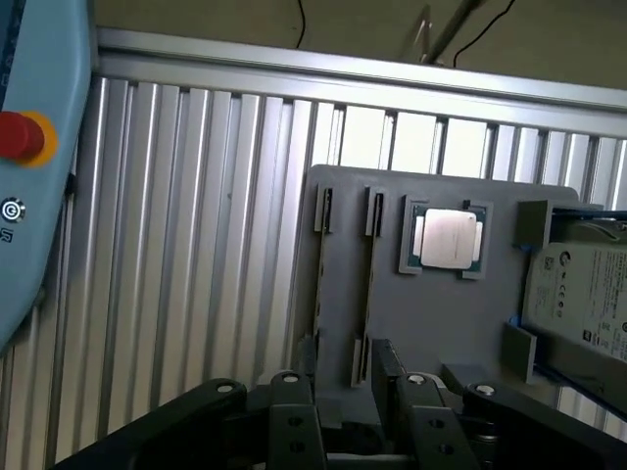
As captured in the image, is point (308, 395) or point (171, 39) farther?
point (171, 39)

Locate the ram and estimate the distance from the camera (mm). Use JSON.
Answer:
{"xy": [369, 294], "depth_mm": 287}

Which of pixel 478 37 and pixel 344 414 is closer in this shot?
pixel 344 414

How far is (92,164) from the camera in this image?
29.7 cm

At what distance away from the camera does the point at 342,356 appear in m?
0.296

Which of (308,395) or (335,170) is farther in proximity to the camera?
(335,170)

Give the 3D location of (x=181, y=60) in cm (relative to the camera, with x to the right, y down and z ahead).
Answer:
(-10.1, -13.9, 29.7)

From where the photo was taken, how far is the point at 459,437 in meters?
0.078

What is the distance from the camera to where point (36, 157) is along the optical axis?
0.253 metres

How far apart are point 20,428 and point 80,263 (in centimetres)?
14.2

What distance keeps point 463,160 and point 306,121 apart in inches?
4.93

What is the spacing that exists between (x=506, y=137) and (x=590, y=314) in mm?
144

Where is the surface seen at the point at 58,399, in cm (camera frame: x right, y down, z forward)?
(-20.6, 13.0, 30.9)

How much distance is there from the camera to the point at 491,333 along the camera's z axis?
296mm

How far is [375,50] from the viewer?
1128mm

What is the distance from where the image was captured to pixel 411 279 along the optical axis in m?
0.294

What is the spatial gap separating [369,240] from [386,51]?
1018 millimetres

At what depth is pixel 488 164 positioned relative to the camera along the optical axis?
0.299 metres
